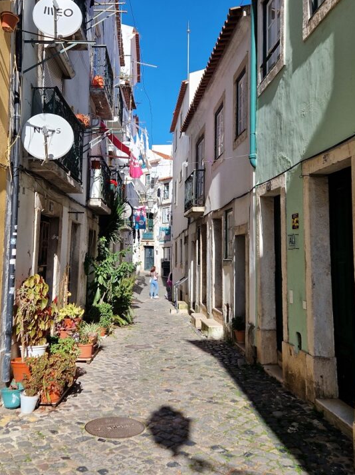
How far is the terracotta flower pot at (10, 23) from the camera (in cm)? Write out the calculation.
Endpoints: (9, 11), (9, 32)
Physical span ~ 28.3 cm
Span in pixels = 32 - 11 = 21 px
Focal length ~ 460 px
Distance from the camera = focal length * physical span / span in pixels = 460 * 28.3 / 21 = 619.9 cm
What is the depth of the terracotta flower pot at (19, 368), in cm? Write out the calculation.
Endpoints: (20, 357), (20, 382)
Physical span ~ 35.3 cm
Span in pixels = 382 - 357 = 25 px
Distance from the camera = focal length * physical span / span in pixels = 460 * 35.3 / 25 = 649.5 cm
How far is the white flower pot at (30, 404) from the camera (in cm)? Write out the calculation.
Endpoints: (25, 392), (25, 414)
Physical span ~ 28.1 cm
Span in pixels = 414 - 392 = 22 px
Distance from the camera = focal length * physical span / span in pixels = 460 * 28.1 / 22 = 587.5 cm
